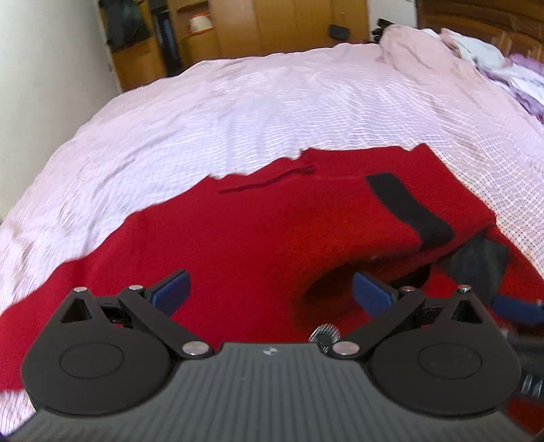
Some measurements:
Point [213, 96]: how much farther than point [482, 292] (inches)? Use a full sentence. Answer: The offset in depth of point [213, 96] relative to point [482, 292] is 19.8 inches.
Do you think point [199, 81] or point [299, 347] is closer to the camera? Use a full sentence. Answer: Of the two, point [199, 81] and point [299, 347], the one nearest the camera is point [299, 347].
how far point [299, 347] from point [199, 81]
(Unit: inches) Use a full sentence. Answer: The actual distance between point [299, 347] and point [199, 81] is close to 39.7 inches.
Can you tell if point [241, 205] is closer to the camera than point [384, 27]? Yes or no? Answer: yes
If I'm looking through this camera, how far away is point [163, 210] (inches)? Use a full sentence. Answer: The z-distance from the camera to point [163, 210] is 11.7 inches.
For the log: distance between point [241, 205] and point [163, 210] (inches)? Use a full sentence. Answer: The straight-line distance between point [241, 205] and point [163, 210] is 4.0 inches.
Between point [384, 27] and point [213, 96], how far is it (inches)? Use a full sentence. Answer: Point [213, 96] and point [384, 27] sit about 73.6 inches from each other.
